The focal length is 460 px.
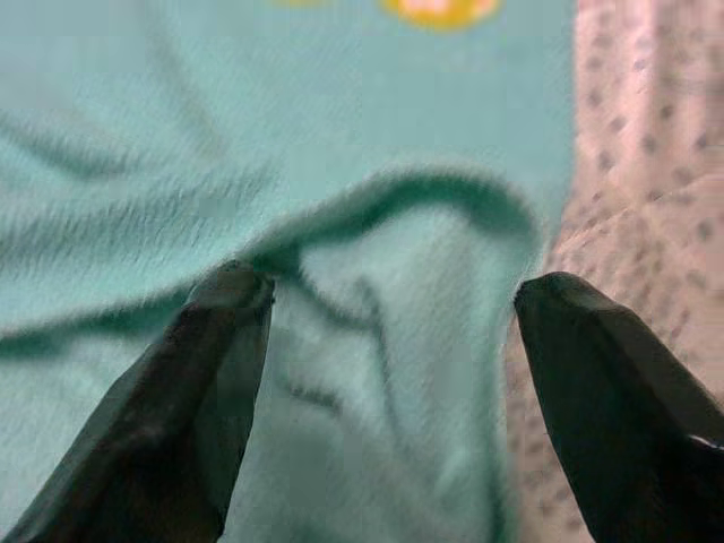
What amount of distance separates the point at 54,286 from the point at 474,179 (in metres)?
0.113

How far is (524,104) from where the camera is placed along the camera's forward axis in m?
0.185

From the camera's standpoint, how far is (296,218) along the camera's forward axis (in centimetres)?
11.9

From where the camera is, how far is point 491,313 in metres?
0.120

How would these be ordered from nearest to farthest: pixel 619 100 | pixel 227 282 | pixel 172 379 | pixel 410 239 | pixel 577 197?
pixel 172 379 → pixel 227 282 → pixel 410 239 → pixel 577 197 → pixel 619 100

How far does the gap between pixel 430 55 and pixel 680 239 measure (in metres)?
0.120

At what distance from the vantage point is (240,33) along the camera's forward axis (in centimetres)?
19.1

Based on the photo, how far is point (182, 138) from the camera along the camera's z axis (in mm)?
158

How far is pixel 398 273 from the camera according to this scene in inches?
4.51

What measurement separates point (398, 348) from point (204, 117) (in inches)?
4.42

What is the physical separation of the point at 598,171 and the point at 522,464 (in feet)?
0.387

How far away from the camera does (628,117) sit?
196 mm

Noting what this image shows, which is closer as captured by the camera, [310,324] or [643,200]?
[310,324]

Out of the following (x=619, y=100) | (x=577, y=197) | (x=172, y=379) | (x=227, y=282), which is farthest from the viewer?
(x=619, y=100)

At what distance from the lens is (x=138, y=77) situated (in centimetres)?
17.4

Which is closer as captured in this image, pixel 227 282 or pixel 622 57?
pixel 227 282

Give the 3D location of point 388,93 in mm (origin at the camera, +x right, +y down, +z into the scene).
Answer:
(10, -68, 180)

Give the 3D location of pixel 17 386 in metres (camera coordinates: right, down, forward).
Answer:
(-0.091, 0.031, 0.122)

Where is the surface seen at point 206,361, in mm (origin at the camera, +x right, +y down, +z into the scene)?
(-22, 13, 66)

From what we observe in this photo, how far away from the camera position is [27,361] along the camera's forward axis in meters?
0.123

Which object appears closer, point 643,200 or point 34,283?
point 34,283

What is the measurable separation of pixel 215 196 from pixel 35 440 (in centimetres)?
7.8

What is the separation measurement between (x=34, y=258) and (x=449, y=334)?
11.4cm
